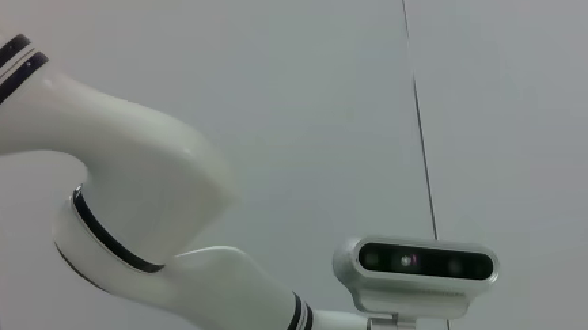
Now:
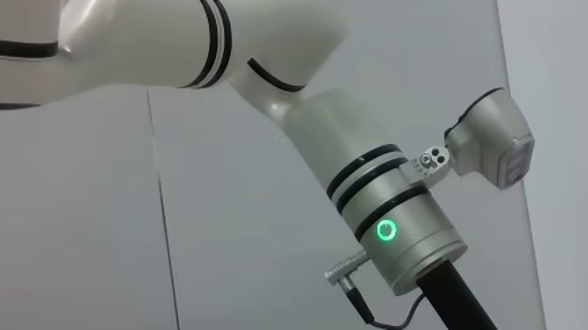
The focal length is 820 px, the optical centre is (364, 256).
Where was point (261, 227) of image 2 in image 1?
[521, 137]
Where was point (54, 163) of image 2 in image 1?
[312, 82]
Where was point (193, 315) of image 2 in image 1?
[450, 233]
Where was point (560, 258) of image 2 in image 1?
out of view
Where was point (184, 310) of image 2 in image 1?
[441, 228]
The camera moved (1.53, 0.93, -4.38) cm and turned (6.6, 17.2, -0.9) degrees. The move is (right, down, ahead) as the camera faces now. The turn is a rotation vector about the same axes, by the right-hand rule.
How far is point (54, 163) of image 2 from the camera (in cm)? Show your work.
Same point in image 1: (312, 82)
Lens distortion: small
Corrected for the turn = (312, 82) rotated by (-6.6, -17.2, 0.9) degrees = (57, 168)
Parallax in y = 168 − 163 = 5 px, too small to triangulate
Depth ≈ 76.1 cm
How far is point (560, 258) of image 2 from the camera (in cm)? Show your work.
Same point in image 1: out of view, so can't triangulate
Depth ≈ 87.3 cm
